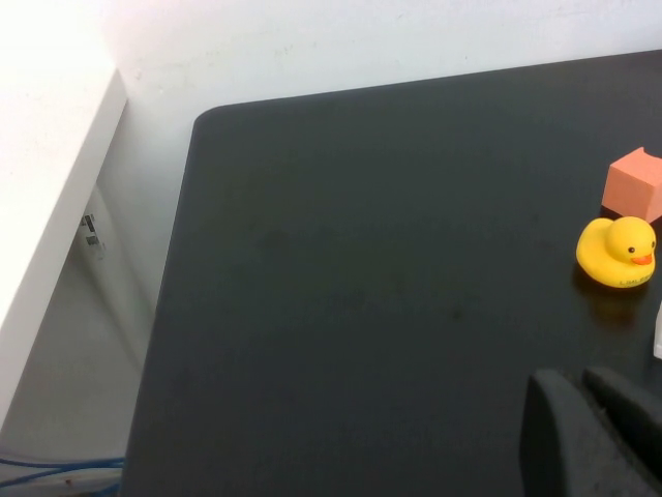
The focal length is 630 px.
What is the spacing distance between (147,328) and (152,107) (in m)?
0.341

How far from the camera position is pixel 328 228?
1.601 feet

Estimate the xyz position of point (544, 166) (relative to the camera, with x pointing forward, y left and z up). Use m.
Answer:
(0.520, -0.173, 0.073)

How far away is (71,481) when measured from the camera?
1128mm

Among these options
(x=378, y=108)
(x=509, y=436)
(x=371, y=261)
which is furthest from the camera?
(x=378, y=108)

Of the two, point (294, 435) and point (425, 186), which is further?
point (425, 186)

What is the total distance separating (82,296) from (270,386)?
1.836 feet

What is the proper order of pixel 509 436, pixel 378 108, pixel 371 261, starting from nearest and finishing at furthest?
1. pixel 509 436
2. pixel 371 261
3. pixel 378 108

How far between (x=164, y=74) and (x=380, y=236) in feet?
1.114

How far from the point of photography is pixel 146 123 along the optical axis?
2.319 ft

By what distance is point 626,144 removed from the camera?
530 mm

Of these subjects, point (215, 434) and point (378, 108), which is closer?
point (215, 434)

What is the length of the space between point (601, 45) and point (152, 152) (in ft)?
1.644

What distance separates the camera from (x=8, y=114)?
61.3cm

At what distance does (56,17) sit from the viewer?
0.630 metres

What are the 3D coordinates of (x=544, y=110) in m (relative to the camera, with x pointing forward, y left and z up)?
(0.590, -0.196, 0.135)

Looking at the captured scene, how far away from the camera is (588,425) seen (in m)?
0.092

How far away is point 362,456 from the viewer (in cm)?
33.4

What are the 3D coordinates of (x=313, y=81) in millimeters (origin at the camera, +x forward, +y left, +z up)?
(675, 21, 186)

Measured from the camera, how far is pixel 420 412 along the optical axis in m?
0.351

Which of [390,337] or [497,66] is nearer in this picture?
[390,337]

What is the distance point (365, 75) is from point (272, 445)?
446 millimetres

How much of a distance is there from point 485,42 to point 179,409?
48.5 centimetres
